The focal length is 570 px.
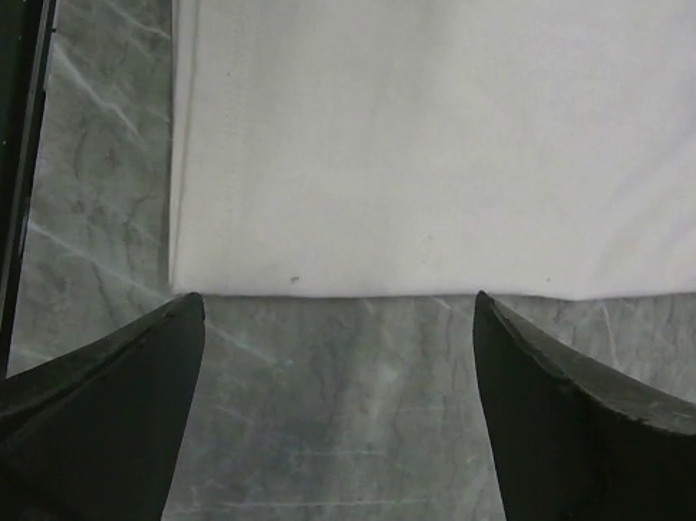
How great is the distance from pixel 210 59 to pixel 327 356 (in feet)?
0.362

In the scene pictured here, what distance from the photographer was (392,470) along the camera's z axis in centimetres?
23.0

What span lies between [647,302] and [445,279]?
0.096 m

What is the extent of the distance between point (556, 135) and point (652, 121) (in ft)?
0.141

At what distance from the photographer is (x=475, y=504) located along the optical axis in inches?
9.66

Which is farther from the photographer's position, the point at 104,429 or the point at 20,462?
the point at 104,429

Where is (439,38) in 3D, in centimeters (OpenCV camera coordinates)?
(3.1, -7.6, 18.9)

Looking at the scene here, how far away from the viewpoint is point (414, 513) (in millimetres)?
239

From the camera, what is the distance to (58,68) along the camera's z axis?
0.165 m

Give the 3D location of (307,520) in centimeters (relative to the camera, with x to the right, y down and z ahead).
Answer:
(-1.6, 10.3, 22.7)

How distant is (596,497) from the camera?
7.3 centimetres

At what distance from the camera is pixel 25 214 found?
0.173 meters

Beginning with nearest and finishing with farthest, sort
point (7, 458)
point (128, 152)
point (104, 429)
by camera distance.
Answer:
1. point (7, 458)
2. point (104, 429)
3. point (128, 152)

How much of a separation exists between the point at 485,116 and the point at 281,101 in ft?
0.240

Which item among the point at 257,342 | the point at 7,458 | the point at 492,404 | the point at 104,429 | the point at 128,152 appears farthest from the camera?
the point at 257,342

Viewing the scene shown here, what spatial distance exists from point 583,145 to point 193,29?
0.146 metres

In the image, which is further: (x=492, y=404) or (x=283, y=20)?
(x=283, y=20)

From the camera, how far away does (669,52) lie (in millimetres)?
211

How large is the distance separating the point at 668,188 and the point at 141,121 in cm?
20.3

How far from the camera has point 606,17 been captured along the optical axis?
0.660ft

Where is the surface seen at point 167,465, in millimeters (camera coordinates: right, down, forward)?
(-39, 45, 124)

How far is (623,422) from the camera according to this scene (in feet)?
0.227

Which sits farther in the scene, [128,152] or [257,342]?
[257,342]
